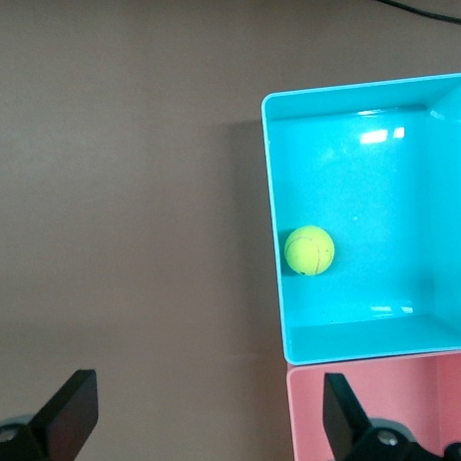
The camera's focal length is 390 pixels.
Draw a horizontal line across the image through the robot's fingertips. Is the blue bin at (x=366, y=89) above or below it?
The blue bin at (x=366, y=89) appears above the robot's fingertips in the image.
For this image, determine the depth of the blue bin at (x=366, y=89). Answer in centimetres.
I'd say 42.7cm.
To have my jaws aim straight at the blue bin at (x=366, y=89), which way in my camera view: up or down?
That's a move up.
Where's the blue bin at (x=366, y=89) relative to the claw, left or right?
Confirmed: right.
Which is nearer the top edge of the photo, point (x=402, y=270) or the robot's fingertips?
Point (x=402, y=270) is nearer the top of the photo than the robot's fingertips.
